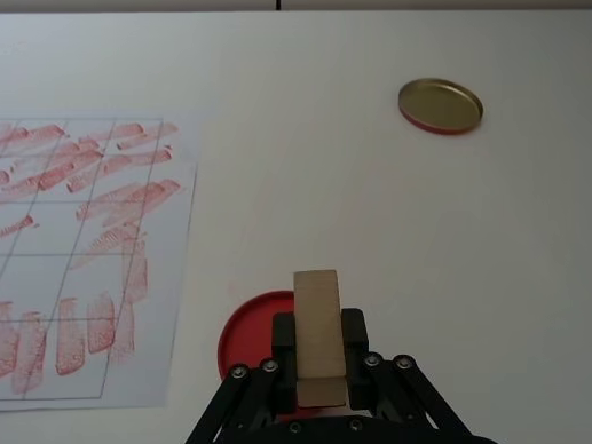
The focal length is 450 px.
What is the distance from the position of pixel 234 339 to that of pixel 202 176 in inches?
4.54

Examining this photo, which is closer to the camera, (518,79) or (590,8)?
(518,79)

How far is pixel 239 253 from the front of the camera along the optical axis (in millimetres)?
256

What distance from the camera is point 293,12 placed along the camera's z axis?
1.400ft

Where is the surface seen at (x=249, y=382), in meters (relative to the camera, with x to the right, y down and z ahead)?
(-0.015, 0.052, 0.148)

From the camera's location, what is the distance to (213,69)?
363 millimetres

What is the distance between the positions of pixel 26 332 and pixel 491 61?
1.318 feet

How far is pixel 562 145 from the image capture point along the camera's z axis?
0.33 m

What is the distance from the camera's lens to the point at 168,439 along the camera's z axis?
0.19 meters

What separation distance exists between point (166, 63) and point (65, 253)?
0.19m

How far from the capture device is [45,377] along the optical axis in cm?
20.8

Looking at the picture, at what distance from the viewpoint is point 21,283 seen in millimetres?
238

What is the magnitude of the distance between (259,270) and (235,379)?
106 millimetres

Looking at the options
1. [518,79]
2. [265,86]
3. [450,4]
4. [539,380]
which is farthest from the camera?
[450,4]

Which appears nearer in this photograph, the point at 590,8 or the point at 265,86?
the point at 265,86

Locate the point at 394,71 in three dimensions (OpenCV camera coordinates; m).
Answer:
(0.083, -0.127, 0.375)

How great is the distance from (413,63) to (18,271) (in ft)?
1.08

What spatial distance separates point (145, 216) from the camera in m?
0.27

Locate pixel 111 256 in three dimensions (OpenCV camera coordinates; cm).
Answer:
(-10.1, 1.9, 25.0)

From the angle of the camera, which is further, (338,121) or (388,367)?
(338,121)

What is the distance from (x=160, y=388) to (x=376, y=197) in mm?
166

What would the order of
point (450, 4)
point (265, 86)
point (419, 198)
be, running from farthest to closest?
1. point (450, 4)
2. point (265, 86)
3. point (419, 198)

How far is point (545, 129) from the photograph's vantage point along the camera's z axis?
1.115 ft
